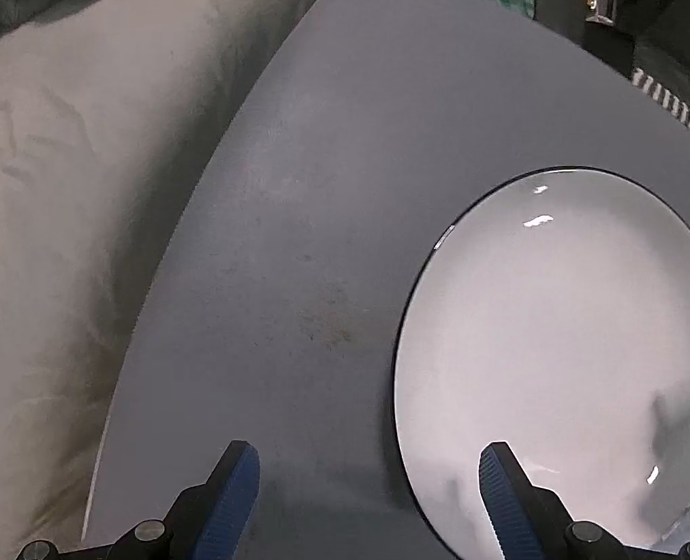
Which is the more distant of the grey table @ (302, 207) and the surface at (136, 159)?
surface at (136, 159)
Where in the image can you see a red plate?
no red plate in this image
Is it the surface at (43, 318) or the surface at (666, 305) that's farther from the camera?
surface at (43, 318)
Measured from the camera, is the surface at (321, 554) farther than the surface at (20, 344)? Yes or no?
no
